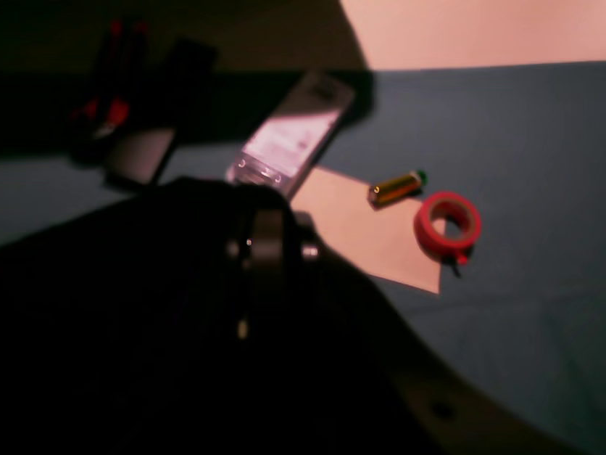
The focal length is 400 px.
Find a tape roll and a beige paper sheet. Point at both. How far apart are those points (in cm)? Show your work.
Tape roll: at (443, 205), depth ~ 29.6 cm
Beige paper sheet: at (370, 234), depth ~ 29.1 cm
Gap across the image ~ 6.0 cm
Depth gap = 29.6 - 29.1 = 0.5 cm
Total distance = sqrt(gap across the image**2 + depth gap**2) = sqrt(6.0**2 + 0.5**2) = 6.0 cm
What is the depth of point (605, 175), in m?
0.34
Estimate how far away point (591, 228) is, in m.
0.32
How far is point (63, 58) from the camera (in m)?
0.33
